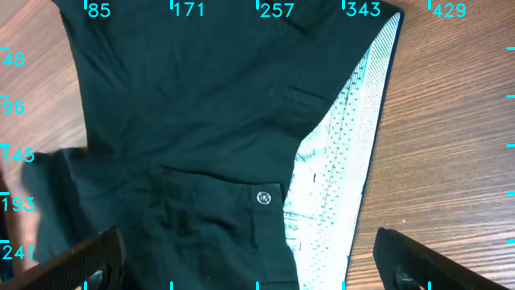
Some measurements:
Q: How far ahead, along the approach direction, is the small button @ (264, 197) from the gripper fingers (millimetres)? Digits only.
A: 174
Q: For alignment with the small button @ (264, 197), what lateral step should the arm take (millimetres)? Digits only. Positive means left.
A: -9
